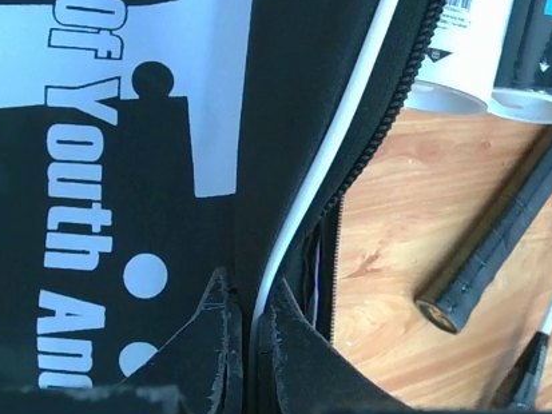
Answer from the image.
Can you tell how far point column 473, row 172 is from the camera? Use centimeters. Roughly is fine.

Somewhere near 35 cm.

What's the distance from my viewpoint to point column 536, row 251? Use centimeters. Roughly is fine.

Somewhere near 40 cm.

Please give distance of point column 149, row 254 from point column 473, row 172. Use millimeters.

approx 234 mm

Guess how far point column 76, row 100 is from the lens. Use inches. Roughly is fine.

Looks like 8 in.

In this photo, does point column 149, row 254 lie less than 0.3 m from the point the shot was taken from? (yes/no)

Yes

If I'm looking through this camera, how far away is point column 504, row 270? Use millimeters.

Its depth is about 386 mm.

